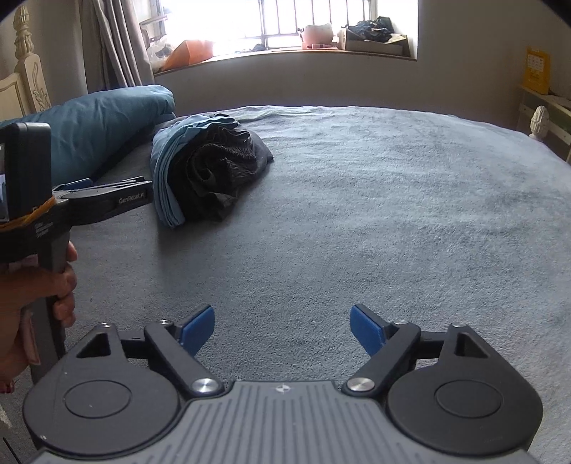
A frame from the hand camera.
- Next: the spot at pixel (x=295, y=367) or the spot at pixel (x=181, y=57), which is closer to the camera? Reply in plain English.
- the spot at pixel (x=295, y=367)
- how far between the spot at pixel (x=473, y=59) and the spot at pixel (x=181, y=57)
[meters] Reply in plain English.
- It comes to 1.557 metres.
- Need the closer of the spot at pixel (x=347, y=326) and the spot at pixel (x=208, y=111) to the camera. Reply in plain English.
- Closer: the spot at pixel (x=347, y=326)
- Which is the closer of the two, the spot at pixel (x=388, y=79) or the spot at pixel (x=139, y=304)? Reply in plain English.
- The spot at pixel (x=139, y=304), it seems.
- Does the spot at pixel (x=473, y=59) lie beyond 0.6 metres of the camera?
- Yep
